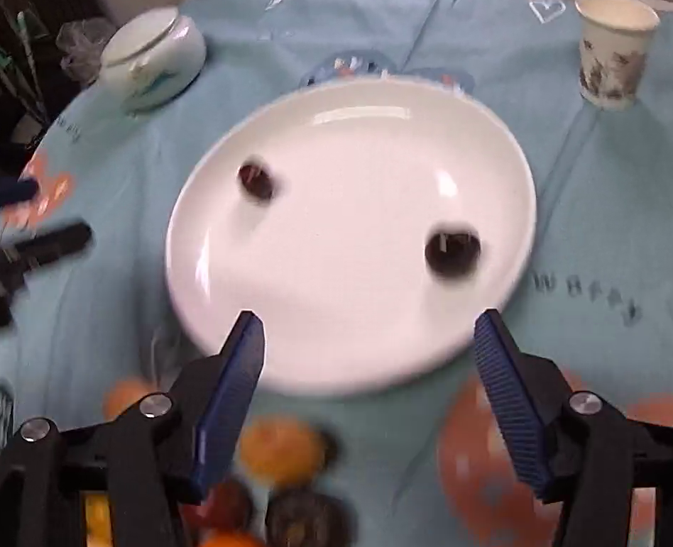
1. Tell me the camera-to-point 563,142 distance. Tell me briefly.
Roughly 288 mm.
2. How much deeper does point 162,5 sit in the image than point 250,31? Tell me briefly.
693 mm farther.
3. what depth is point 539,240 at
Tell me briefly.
Depth: 262 mm.
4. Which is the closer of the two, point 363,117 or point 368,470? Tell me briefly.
Looks like point 368,470.
